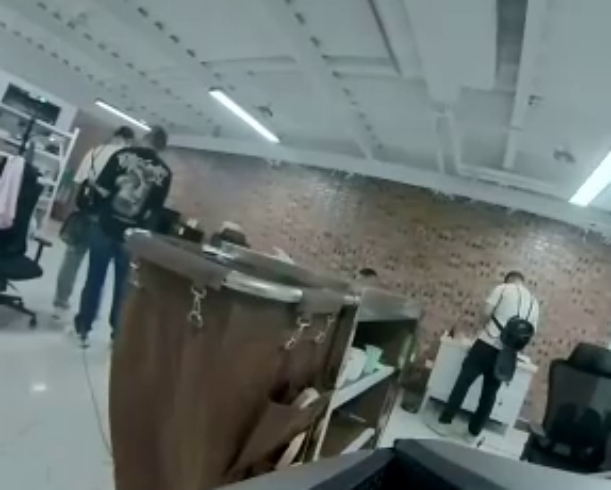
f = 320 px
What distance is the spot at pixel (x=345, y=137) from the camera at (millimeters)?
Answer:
About 4161 mm
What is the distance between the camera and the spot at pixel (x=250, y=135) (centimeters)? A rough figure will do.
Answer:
About 500 cm
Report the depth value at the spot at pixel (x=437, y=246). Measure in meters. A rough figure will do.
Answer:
About 3.47 m
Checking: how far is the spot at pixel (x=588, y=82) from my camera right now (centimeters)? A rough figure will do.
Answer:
About 157 cm
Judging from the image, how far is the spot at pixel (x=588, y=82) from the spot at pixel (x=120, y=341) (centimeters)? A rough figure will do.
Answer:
About 282 cm
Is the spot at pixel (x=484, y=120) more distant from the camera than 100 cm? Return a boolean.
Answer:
True
